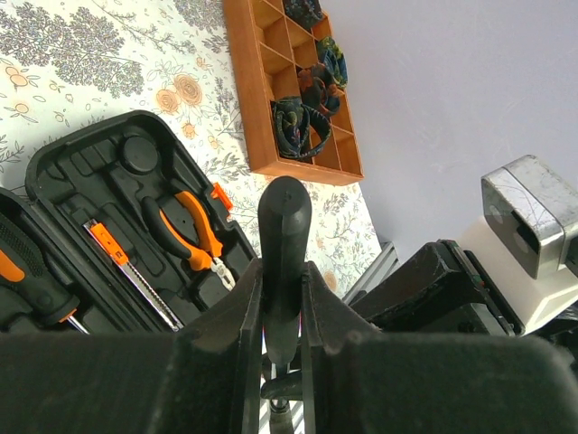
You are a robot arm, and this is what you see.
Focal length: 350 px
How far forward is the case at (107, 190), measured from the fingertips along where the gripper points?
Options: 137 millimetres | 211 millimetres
137 millimetres
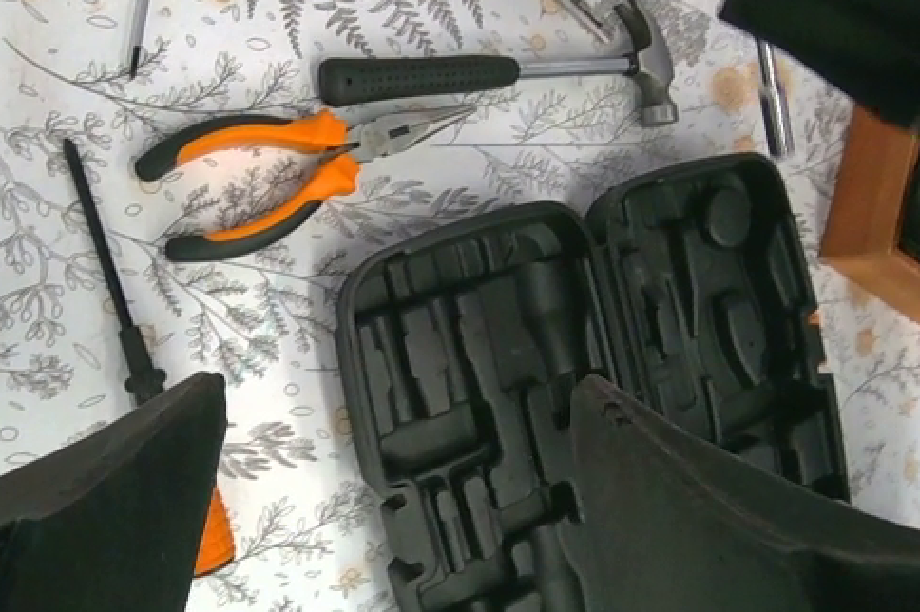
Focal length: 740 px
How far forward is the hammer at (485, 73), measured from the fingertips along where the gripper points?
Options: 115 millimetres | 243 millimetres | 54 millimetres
243 millimetres
